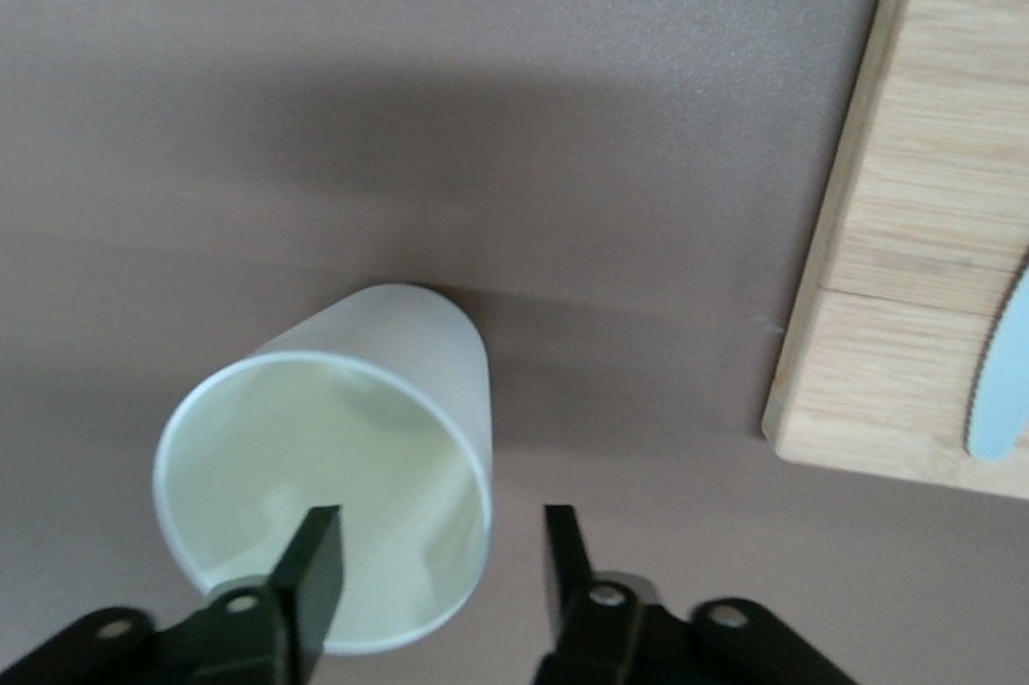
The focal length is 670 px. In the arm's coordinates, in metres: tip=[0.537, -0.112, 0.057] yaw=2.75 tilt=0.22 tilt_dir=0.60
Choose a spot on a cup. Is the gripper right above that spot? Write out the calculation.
Cup: at (356, 411)
Going straight down, the gripper lands at: (441, 536)
Offset right in the image ≈ -0.036 m
Offset up in the image ≈ 0.007 m
Image right, in the arm's axes = (cos(yaw), sin(yaw)) = (cos(2.75), sin(2.75)) = (-0.924, 0.382)
Image up, in the arm's axes = (-sin(yaw), cos(yaw)) = (-0.382, -0.924)
Move = offset right * image right + offset up * image up = -0.036 * (-0.924, 0.382) + 0.007 * (-0.382, -0.924) = (0.031, -0.020) m
Target = tip + move = (0.537, -0.112) + (0.031, -0.020) = (0.568, -0.132) m
Length of the move = sqrt(0.031^2 + (-0.020)^2) = 0.037 m
Lined up (within 0.02 m)? 0.037 >= 0.02, so no
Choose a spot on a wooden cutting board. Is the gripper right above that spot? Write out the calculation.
Wooden cutting board: at (920, 245)
Going straight down, the gripper lands at: (441, 536)
Offset right in the image ≈ 0.122 m
Offset up in the image ≈ 0.066 m
Image right, in the arm's axes = (cos(yaw), sin(yaw)) = (cos(2.75), sin(2.75)) = (-0.924, 0.382)
Image up, in the arm's axes = (-sin(yaw), cos(yaw)) = (-0.382, -0.924)
Move = offset right * image right + offset up * image up = 0.122 * (-0.924, 0.382) + 0.066 * (-0.382, -0.924) = (-0.138, -0.014) m
Target = tip + move = (0.537, -0.112) + (-0.138, -0.014) = (0.399, -0.126) m
Length of the move = sqrt((-0.138)^2 + (-0.014)^2) = 0.139 m
Lined up (within 0.02 m)? 0.139 >= 0.02, so no
